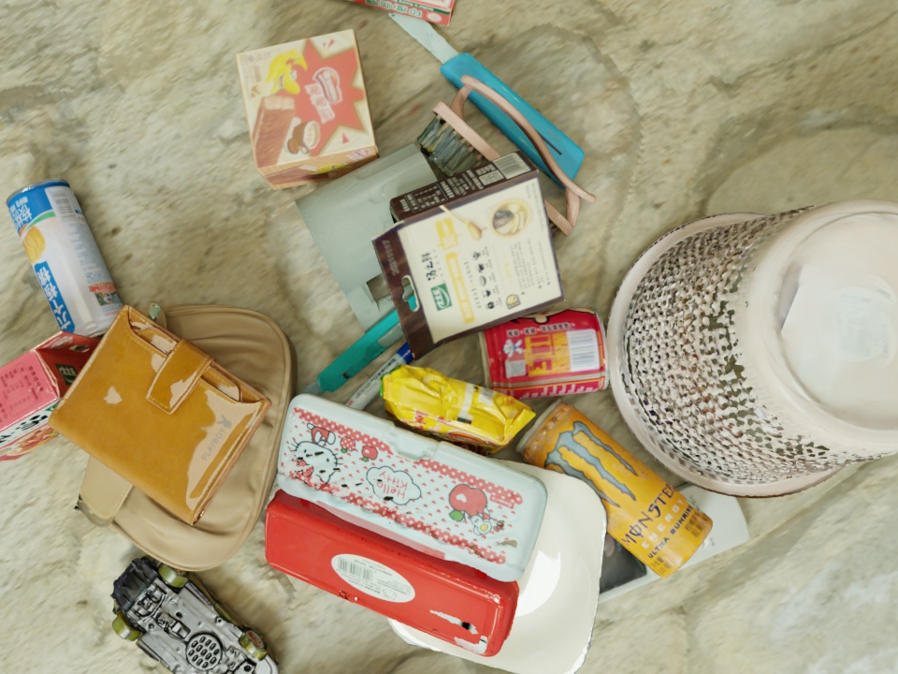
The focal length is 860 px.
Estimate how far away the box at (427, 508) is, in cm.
62.8
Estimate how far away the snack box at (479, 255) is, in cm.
63.0
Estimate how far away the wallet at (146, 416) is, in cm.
61.0
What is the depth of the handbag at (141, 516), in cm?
66.7
